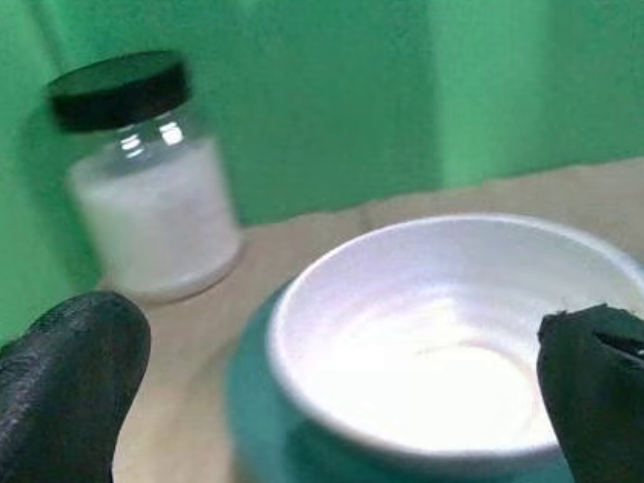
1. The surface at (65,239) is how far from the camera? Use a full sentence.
The distance between the lens and the surface at (65,239) is 44.0 centimeters.
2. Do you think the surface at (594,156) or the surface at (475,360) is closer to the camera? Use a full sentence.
In the comparison between the surface at (594,156) and the surface at (475,360), the closer to the camera is the surface at (475,360).
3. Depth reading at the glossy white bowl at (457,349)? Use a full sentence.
The photo places the glossy white bowl at (457,349) at a depth of 32.6 centimeters.
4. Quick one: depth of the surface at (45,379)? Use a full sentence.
The camera sees the surface at (45,379) at a depth of 6.9 centimeters.
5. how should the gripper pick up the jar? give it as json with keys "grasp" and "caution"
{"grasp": "close the fingers around the sides of the jar body and keep it upright", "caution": "use gentle force since it looks breakable and has something white inside"}
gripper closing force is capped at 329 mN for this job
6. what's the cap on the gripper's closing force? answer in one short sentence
the closing force is capped at 329 mN.
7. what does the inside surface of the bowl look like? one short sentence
it's smooth and shiny, with bright glare near the bottom.
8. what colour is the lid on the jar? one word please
black
